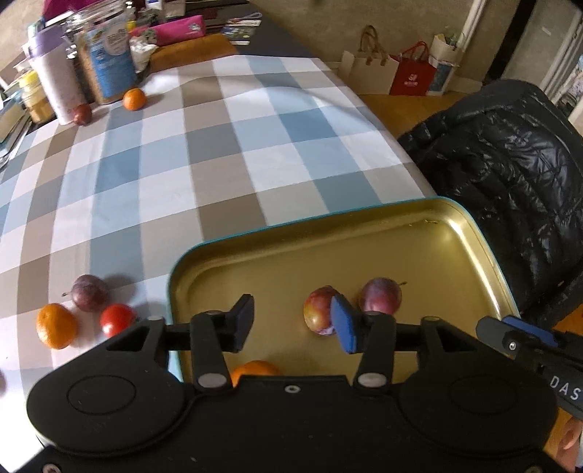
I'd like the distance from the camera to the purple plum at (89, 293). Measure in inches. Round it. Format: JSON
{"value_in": 7}
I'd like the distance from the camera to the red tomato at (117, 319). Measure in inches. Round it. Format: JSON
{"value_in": 7}
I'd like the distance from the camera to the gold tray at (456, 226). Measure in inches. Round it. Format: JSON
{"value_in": 11}
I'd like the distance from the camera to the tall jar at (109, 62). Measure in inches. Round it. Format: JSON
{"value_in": 11}
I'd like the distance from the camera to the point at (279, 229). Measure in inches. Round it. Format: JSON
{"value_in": 9}
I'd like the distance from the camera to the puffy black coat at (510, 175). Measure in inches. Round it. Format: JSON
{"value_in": 19}
